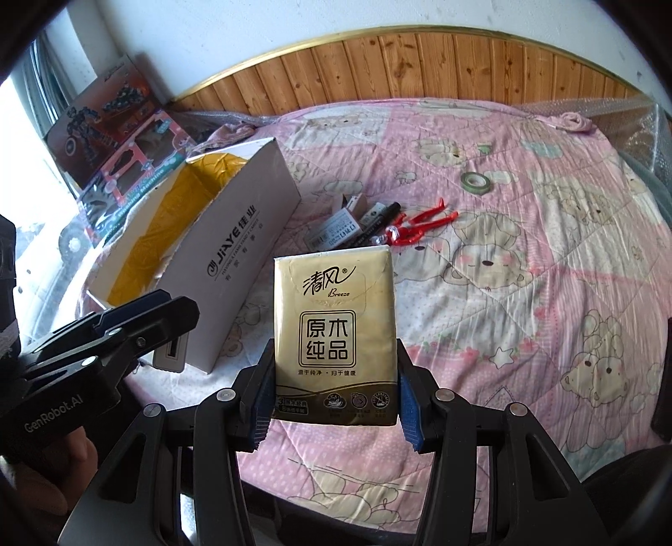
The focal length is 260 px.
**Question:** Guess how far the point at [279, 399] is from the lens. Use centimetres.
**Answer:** 9.6 cm

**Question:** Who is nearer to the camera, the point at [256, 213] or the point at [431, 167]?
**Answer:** The point at [256, 213]

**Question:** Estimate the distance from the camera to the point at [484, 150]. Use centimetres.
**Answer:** 38.0 cm

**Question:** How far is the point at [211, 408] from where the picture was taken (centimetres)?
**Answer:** 6.9 cm

